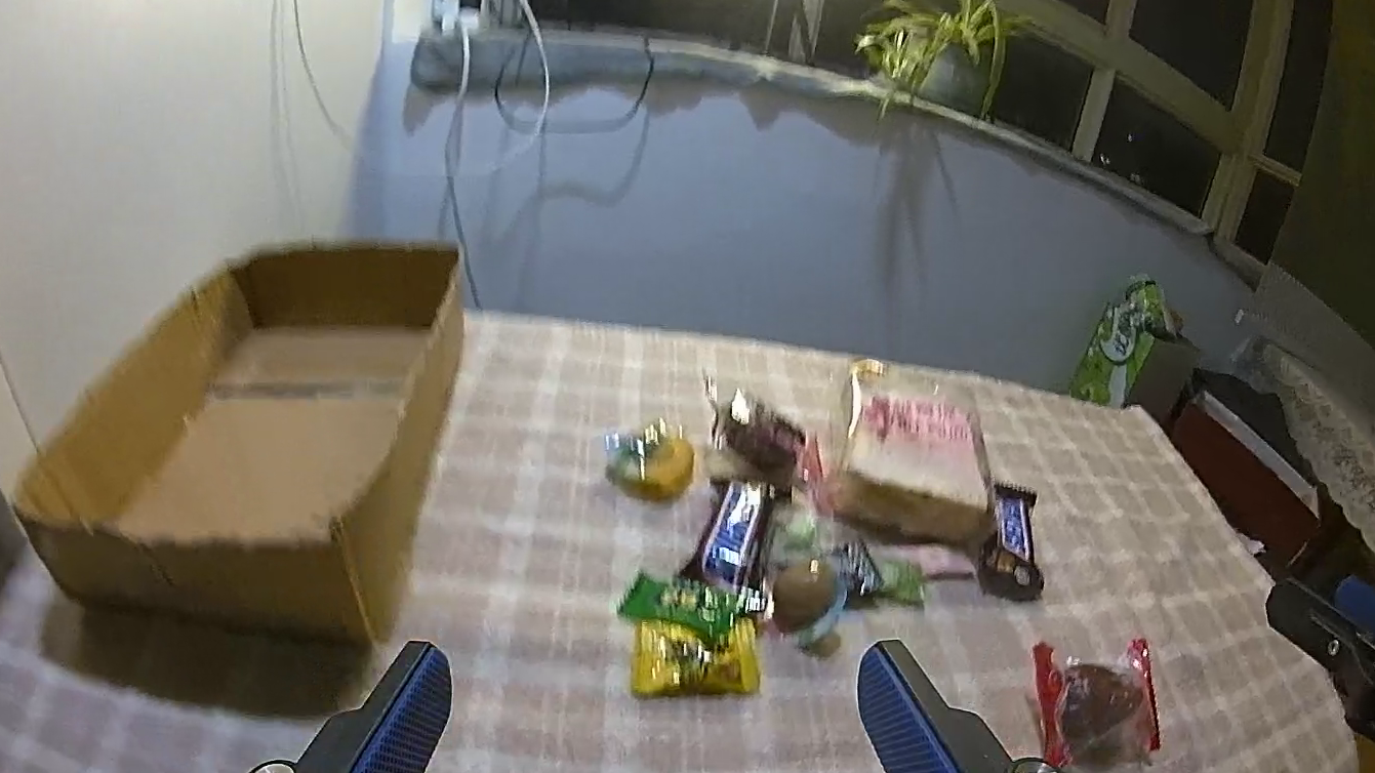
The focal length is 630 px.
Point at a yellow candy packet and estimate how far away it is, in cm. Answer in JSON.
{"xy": [676, 661], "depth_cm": 22.3}
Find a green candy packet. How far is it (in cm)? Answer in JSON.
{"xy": [710, 611], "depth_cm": 24.1}
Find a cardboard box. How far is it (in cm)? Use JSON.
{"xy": [243, 472], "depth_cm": 26.9}
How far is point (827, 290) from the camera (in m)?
0.844
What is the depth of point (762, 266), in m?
0.821
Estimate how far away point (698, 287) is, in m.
0.839
